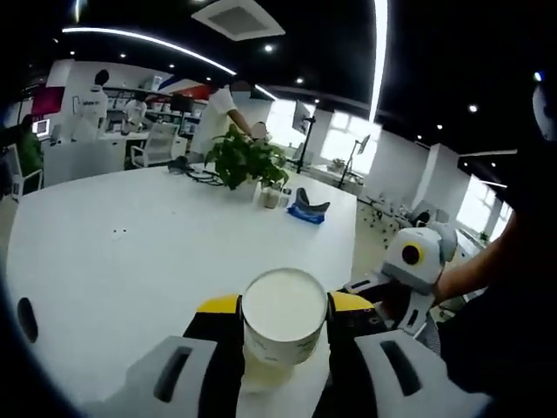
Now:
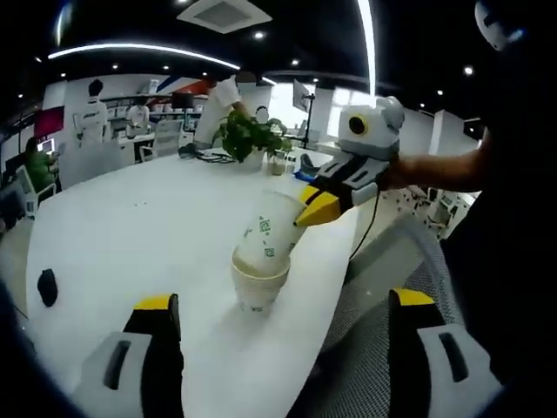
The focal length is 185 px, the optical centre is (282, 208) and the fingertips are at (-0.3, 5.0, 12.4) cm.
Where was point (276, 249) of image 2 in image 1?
[279, 360]
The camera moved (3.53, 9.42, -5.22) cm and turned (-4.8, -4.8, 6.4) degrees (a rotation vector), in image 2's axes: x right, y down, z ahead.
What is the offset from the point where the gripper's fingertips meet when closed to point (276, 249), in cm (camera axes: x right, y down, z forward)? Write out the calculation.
Same point in image 1: (279, 360)
Lens distortion: too large to triangulate
Depth ≈ 19.4 cm
Right of the camera = (x − centre x) × depth / focal length = (276 − 282) × 19.4 / 185 = -0.6 cm
Down from the camera = (y − centre y) × depth / focal length = (249 − 208) × 19.4 / 185 = 4.3 cm
Offset = (right, down, depth) − fingertips = (-0.6, 4.3, 19.4) − (-0.3, 5.0, 12.4) = (-0.3, -0.7, 7.0) cm
Between the fingers? no
